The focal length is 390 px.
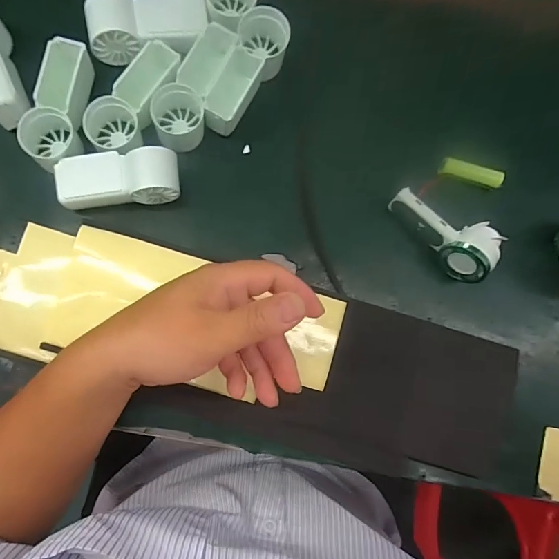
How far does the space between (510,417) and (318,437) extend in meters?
0.159

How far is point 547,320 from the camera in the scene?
36.3cm

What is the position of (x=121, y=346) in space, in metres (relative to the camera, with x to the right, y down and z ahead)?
(-0.092, 0.039, 0.216)

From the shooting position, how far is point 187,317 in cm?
21.6

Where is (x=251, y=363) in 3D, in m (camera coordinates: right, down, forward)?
(-0.020, 0.058, 0.263)

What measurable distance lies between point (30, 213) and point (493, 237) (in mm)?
366

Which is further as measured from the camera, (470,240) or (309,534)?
(470,240)

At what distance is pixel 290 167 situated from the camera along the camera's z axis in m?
0.349

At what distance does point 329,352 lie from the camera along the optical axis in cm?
32.1

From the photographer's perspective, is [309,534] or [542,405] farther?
[542,405]

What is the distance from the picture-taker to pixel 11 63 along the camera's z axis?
1.026ft

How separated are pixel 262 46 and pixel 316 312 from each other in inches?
9.33

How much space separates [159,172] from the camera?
30.6 centimetres

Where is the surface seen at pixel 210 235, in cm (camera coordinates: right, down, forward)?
(-6.0, -3.6, 33.3)

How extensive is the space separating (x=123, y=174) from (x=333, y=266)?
7.22 inches

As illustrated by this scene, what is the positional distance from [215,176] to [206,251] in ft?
0.211

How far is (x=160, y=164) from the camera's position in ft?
1.004

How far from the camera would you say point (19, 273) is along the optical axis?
0.284m

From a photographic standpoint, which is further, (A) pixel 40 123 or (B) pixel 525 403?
(B) pixel 525 403

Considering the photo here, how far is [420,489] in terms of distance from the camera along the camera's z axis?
0.944 m

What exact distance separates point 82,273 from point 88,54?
0.563 ft
